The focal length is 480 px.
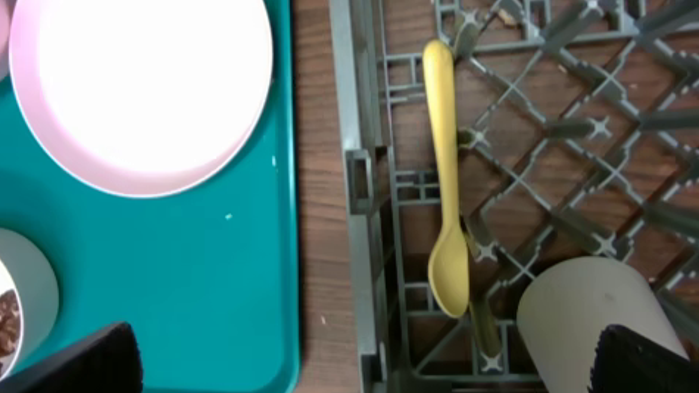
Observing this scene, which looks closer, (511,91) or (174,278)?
(511,91)

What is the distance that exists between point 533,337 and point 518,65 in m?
0.157

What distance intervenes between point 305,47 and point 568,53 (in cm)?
16.2

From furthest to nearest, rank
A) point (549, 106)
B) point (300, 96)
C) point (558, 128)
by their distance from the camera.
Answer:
point (300, 96) → point (549, 106) → point (558, 128)

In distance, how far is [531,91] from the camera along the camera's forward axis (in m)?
0.285

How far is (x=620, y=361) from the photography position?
0.283ft

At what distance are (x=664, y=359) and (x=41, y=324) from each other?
384mm

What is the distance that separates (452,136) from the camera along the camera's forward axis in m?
0.257

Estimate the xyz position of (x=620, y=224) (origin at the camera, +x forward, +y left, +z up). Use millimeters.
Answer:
(284, -164, -17)

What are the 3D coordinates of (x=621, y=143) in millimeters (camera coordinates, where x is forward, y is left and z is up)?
(273, -160, 31)

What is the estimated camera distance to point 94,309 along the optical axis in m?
0.364

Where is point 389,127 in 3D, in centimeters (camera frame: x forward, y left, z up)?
(29.4, -2.5, 4.3)

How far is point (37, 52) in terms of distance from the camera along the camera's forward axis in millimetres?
330

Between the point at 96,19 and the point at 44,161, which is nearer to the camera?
the point at 96,19

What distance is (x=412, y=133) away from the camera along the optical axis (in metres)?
0.301

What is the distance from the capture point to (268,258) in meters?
0.333

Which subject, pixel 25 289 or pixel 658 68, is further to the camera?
pixel 25 289

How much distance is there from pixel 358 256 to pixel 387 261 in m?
0.068

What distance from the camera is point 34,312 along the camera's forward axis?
335 millimetres

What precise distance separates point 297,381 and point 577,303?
19.9cm

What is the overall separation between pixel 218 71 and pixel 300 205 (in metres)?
0.106

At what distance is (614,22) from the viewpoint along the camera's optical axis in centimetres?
26.2

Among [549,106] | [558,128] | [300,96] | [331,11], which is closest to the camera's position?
[331,11]
